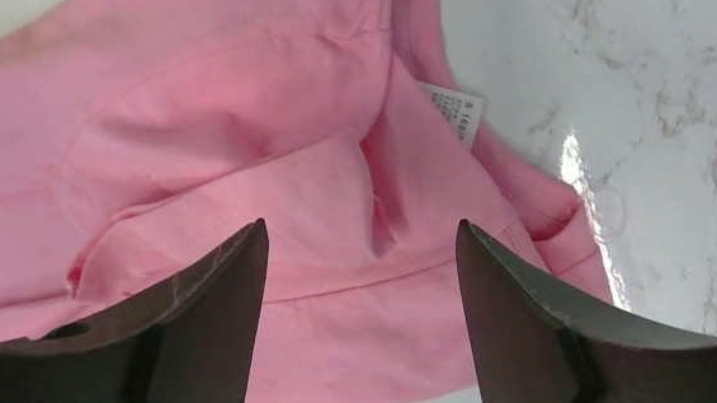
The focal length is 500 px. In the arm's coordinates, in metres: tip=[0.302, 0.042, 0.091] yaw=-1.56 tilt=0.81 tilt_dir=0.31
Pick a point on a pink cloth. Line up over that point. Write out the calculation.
Pink cloth: at (226, 85)
Where the gripper would land: (410, 197)
Offset right in the picture: about -0.087 m
Offset up in the picture: about 0.049 m
Picture right, in the arm's axes = (cos(yaw), sin(yaw)) = (cos(-1.56), sin(-1.56)) = (0.011, -1.000)
Picture up, in the arm's axes = (-sin(yaw), cos(yaw)) = (1.000, 0.011)
Move = offset right * picture right + offset up * picture up = -0.087 * (0.011, -1.000) + 0.049 * (1.000, 0.011) = (0.048, 0.088) m
Goal = tip + move = (0.302, 0.042) + (0.048, 0.088) = (0.350, 0.130) m
Length of the move = sqrt(0.048^2 + 0.088^2) = 0.100 m
Lined up to begin with (within 0.02 m)? 0.100 >= 0.02, so no
